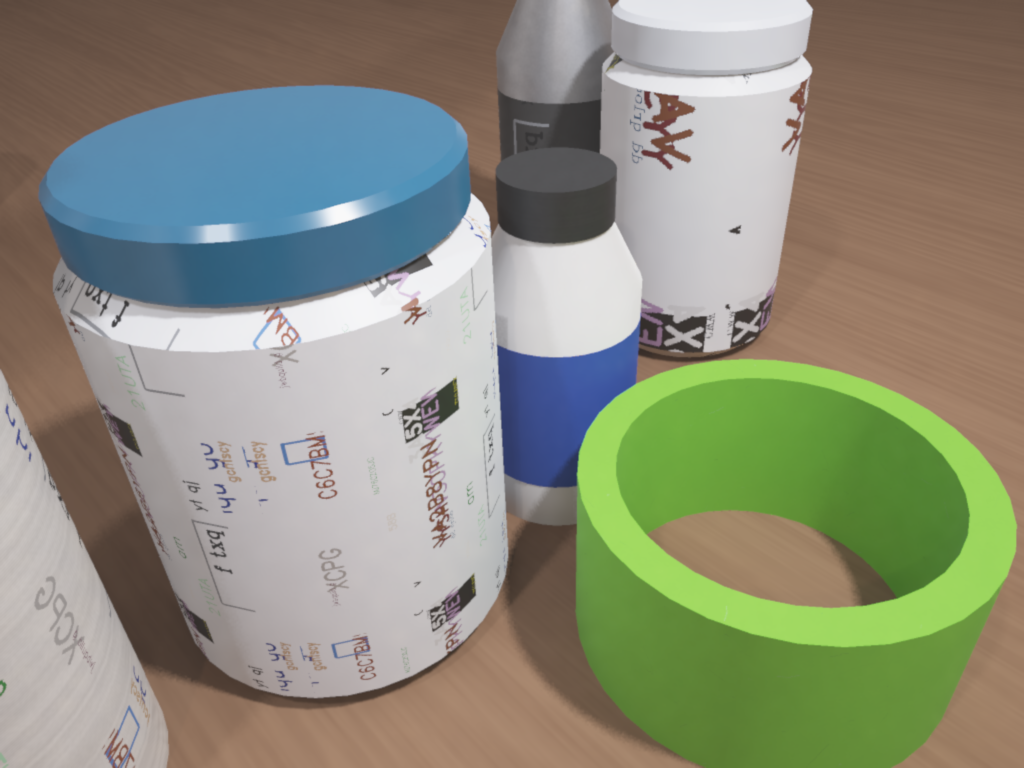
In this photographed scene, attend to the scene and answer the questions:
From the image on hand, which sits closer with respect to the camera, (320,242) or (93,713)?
(320,242)

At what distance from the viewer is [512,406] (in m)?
0.22

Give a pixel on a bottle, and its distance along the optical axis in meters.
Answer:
(558, 320), 0.204 meters

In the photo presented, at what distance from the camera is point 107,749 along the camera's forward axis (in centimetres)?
16.2

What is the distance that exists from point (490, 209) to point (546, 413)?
0.768 feet

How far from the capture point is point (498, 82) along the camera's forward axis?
0.33 metres

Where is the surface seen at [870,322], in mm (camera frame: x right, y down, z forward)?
(142, -24, 329)

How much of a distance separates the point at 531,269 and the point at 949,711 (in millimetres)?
142

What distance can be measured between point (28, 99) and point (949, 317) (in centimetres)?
64.5

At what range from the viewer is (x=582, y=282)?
0.20 m

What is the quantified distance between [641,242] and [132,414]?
186 mm

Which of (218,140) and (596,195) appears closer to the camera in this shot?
(218,140)

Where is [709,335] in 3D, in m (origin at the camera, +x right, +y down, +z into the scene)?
(0.072, -0.018, 0.301)

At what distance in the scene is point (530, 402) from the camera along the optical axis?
220 millimetres

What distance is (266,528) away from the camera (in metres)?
0.16

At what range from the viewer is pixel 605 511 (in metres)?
0.18

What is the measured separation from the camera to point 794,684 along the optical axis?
0.16m

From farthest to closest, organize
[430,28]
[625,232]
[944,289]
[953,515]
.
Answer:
[430,28] > [944,289] > [625,232] > [953,515]
